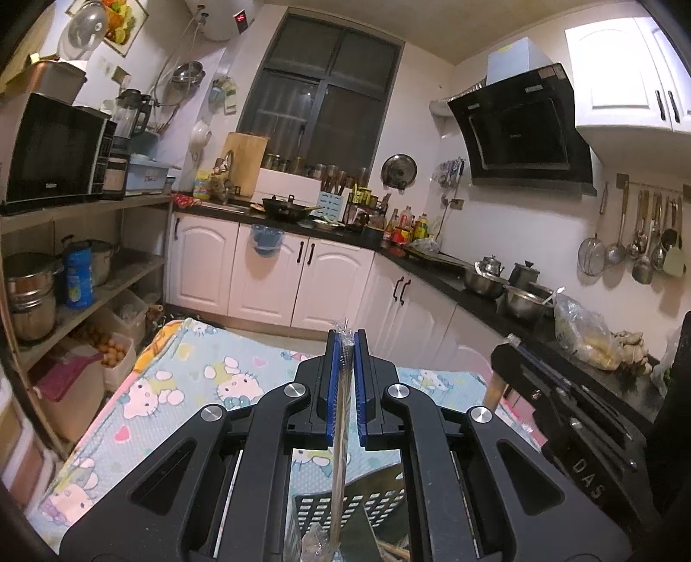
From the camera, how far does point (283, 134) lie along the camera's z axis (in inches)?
75.47

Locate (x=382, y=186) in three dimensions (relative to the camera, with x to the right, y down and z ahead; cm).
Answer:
(30.2, -71.8, 205.5)

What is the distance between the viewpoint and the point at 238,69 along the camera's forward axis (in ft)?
4.957

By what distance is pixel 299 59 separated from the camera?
172.1 centimetres

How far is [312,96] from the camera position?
1.862 metres

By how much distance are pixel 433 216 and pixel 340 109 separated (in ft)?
3.874

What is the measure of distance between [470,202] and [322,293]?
3.793ft

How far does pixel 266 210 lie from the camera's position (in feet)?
4.983

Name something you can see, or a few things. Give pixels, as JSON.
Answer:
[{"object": "slim metallic utensil", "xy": [339, 432]}]

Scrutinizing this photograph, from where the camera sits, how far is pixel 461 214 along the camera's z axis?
1.707 meters

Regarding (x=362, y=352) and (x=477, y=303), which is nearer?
(x=362, y=352)

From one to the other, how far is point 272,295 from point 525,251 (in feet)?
4.724

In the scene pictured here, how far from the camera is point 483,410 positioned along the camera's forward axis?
0.063m

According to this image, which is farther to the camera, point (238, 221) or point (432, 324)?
point (238, 221)

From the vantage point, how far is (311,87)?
1831mm

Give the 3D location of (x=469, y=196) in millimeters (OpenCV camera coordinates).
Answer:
(855, -546, 1632)

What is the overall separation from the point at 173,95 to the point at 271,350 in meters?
1.756

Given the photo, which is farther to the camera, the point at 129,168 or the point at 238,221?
the point at 238,221
